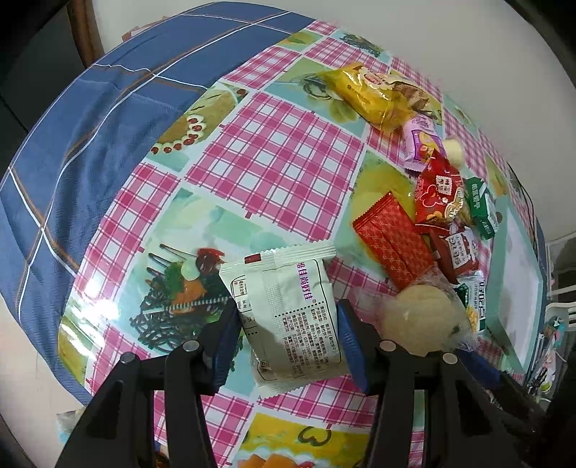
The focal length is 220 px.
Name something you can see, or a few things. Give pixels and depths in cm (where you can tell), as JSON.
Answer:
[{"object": "table", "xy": [280, 169], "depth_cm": 16.7}, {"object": "blue plaid cloth", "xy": [90, 136]}, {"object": "flat white sachet", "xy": [288, 317], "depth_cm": 10.5}]

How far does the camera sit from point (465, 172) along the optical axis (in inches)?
9.40

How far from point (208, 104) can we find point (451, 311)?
269 mm

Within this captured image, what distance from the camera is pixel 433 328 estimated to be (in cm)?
11.7

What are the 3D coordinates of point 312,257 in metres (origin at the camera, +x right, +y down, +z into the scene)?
(0.013, 0.005, 0.112)

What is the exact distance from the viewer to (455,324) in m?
0.120

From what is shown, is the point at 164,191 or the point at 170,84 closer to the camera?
the point at 164,191

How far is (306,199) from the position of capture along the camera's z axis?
16.6 cm

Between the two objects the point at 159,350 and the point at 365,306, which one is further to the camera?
the point at 365,306

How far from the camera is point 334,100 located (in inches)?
7.98

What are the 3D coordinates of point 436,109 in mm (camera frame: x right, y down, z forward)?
(252, -233, 255)

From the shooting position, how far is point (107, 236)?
4.96 inches

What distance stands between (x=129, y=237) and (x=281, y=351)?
129 mm

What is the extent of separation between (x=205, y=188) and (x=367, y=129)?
6.91 inches

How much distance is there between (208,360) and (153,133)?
0.187m

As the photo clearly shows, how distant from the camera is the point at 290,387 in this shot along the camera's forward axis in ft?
0.341

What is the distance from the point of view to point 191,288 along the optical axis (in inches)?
5.29

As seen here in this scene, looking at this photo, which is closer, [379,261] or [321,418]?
[321,418]
